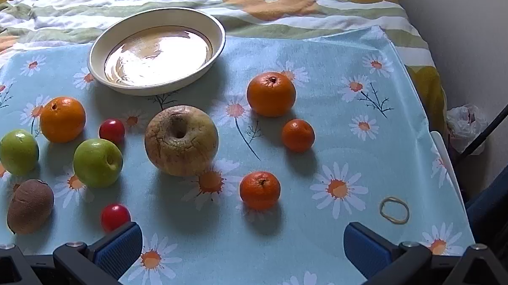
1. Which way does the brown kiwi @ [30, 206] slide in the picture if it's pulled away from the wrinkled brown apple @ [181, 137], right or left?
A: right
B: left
B
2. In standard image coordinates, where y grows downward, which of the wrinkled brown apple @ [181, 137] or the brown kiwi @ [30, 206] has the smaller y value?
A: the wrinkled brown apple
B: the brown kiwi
A
